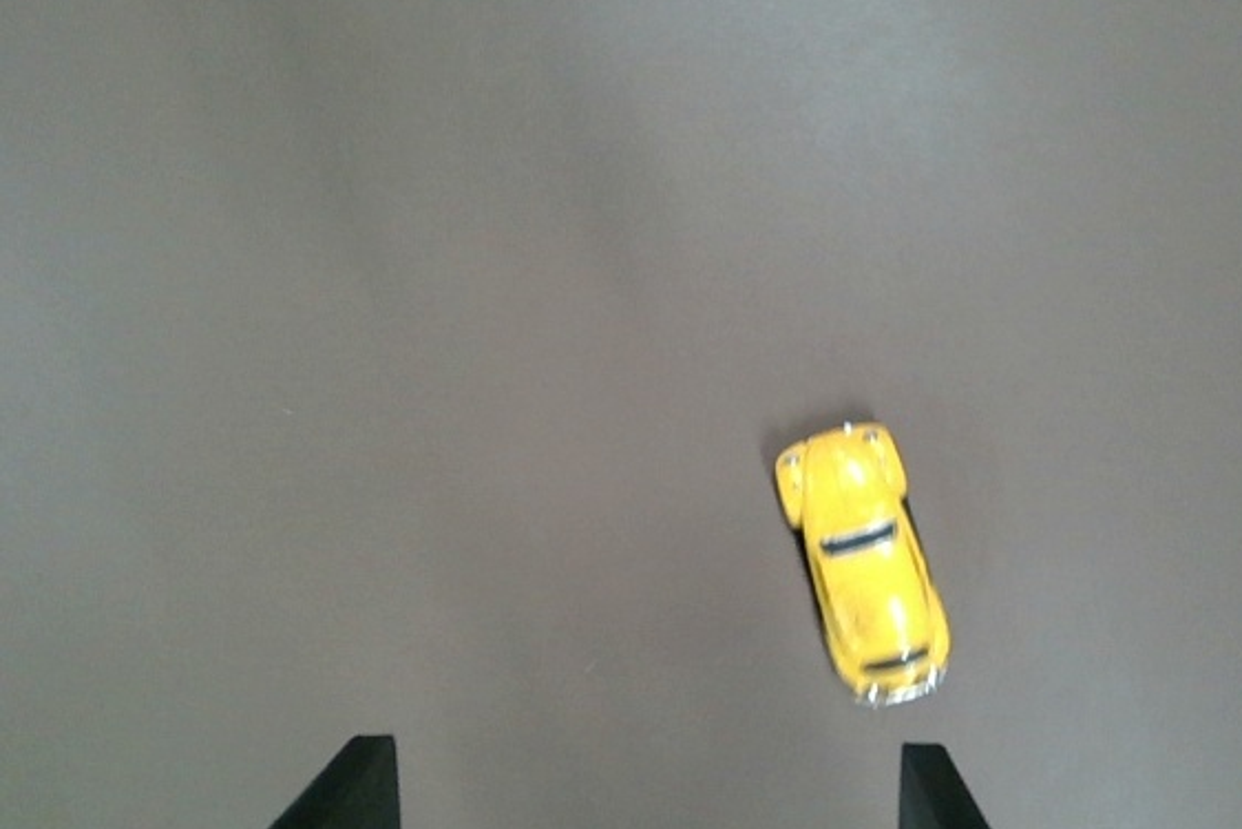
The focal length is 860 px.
Query: From the camera, how far is the yellow beetle car in inches? Round it.
Result: approximately 12 inches
Query: Does the yellow beetle car stretch wider than 4 inches? (yes/no)
Result: no
Query: Measure longest side of the yellow beetle car. Answer in inches. Round it.
Result: approximately 4 inches
